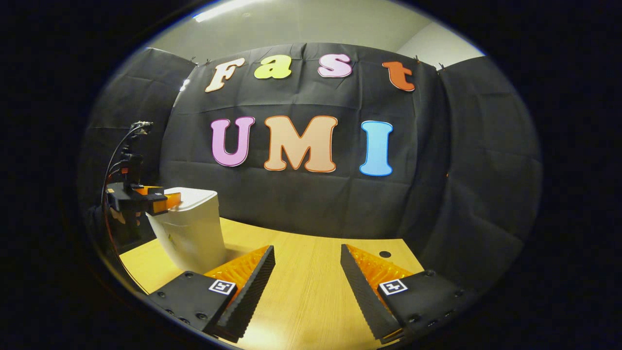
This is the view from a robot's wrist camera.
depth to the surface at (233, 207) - 33.6 inches
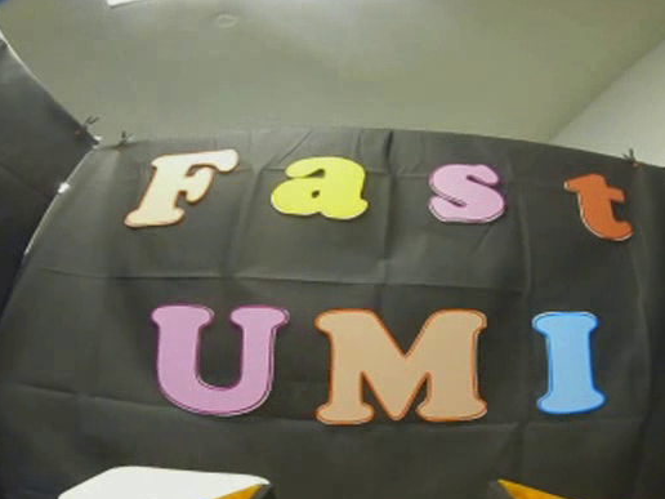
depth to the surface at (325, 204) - 37.2 inches
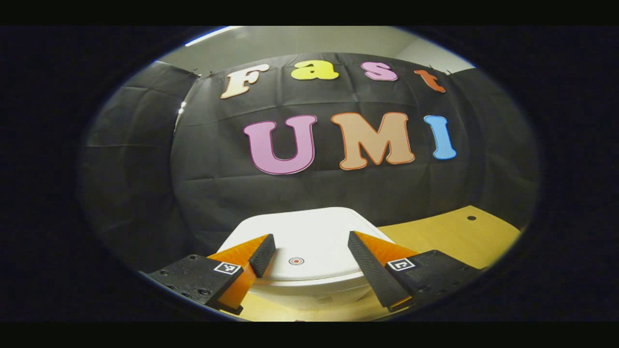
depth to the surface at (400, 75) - 19.1 inches
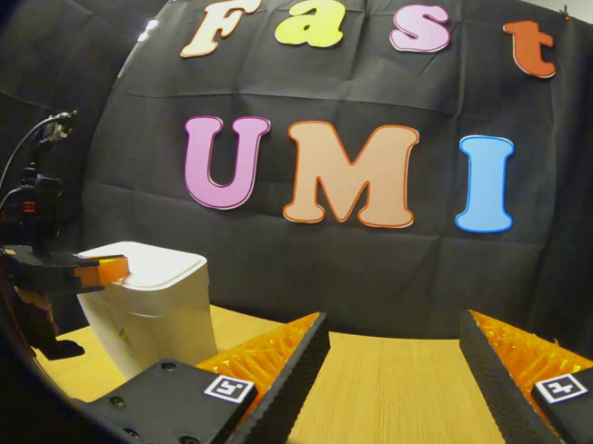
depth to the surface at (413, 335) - 29.0 inches
